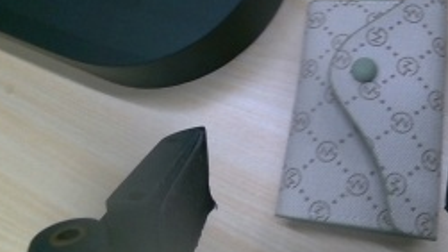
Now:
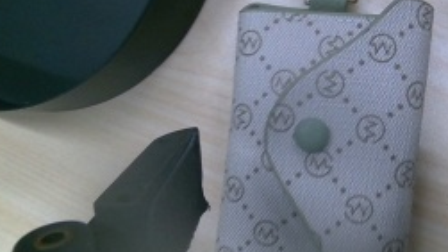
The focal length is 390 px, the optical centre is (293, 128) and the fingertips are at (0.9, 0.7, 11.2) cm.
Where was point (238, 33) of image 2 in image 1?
[306, 17]
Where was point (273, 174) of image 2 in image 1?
[334, 102]
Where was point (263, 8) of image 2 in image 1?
out of view
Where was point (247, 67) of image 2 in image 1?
[313, 35]
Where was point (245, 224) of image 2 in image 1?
[309, 146]
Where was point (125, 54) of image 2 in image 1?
[215, 38]
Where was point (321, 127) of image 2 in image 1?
[371, 64]
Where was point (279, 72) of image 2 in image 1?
[338, 36]
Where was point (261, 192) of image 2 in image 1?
[323, 118]
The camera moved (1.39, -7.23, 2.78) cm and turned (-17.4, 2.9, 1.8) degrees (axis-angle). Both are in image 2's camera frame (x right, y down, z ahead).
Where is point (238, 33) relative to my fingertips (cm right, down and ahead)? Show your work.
Match in image 1: (306, 17)
Lens distortion: small
Without the rotation = (306, 17) rotated by (17.4, -2.9, -1.8) degrees = (280, -128)
Disparity in y = -128 - 33 = -161 px
Pixels from centre = -128 - 128 = -256 px
Depth = (focal length × move down - pixels from centre × move ahead) / disparity = (390 × (-7.23) - (-256) × 2.78) / (-161) = (-2819.7 - (-711.68)) / (-161) = -2108.02 / (-161) = 13.1 cm
Right of the camera = (x - centre x) × depth / focal length = (238 - 293) × 13.1 / 390 = -1.8 cm
Down from the camera = (y - centre y) × depth / focal length = (33 - 128) × 13.1 / 390 = -3.2 cm
From the fingertips = (right, down, depth) - fingertips = (-1.8, -3.2, 13.1) - (0.9, 0.7, 11.2) = (-2.7, -3.9, 1.9) cm
Would closing now pinch that exact spot? no
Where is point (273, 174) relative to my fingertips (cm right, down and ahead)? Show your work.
Match in image 1: (334, 102)
Lens distortion: small
Without the rotation = (334, 102) rotated by (17.4, -2.9, -1.8) degrees = (313, -24)
Disparity in y = -24 - 174 = -198 px
Pixels from centre = -24 - 128 = -152 px
Depth = (focal length × move down - pixels from centre × move ahead) / disparity = (390 × (-7.23) - (-152) × 2.78) / (-198) = (-2819.7 - (-422.56)) / (-198) = -2397.14 / (-198) = 12.1 cm
Right of the camera = (x - centre x) × depth / focal length = (273 - 293) × 12.1 / 390 = -0.6 cm
Down from the camera = (y - centre y) × depth / focal length = (174 - 128) × 12.1 / 390 = 1.4 cm
From the fingertips = (right, down, depth) - fingertips = (-0.6, 1.4, 12.1) - (0.9, 0.7, 11.2) = (-1.5, 0.7, 0.9) cm
Would closing now pinch that exact spot? maybe
